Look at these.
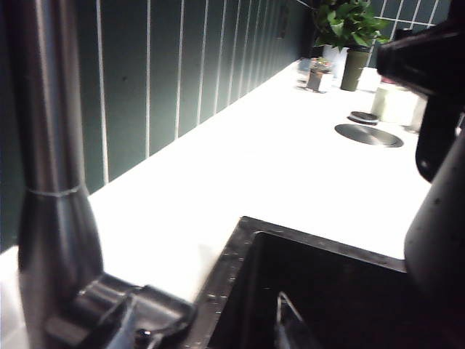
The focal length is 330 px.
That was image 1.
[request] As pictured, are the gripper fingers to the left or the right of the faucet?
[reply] right
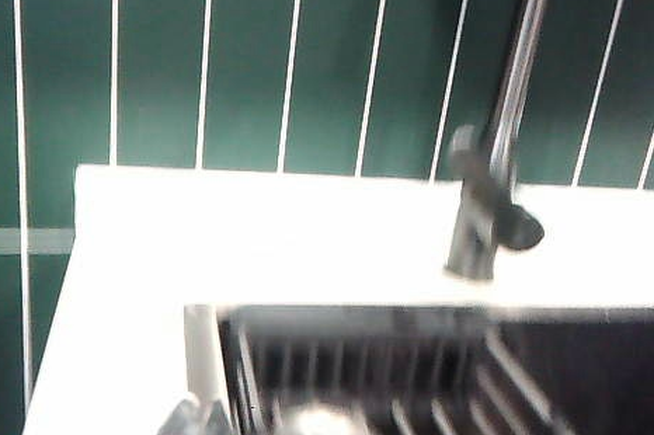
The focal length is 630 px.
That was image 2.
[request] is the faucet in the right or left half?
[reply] right
